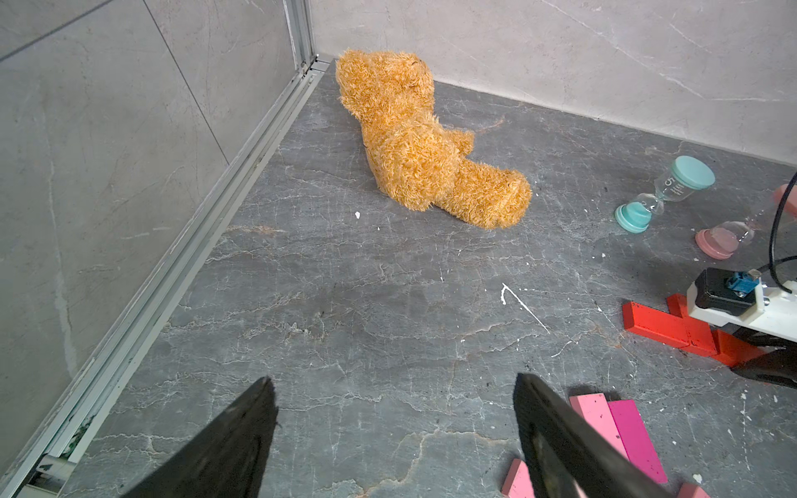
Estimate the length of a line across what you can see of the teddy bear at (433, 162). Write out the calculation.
Physical size ≈ 24.0 cm
Edges: (341, 56), (491, 228)
Apparent size = √((491 - 341)² + (228 - 56)²) = 228 px
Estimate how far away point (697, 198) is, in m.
0.43
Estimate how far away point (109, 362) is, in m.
0.29
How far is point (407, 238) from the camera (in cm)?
35.1
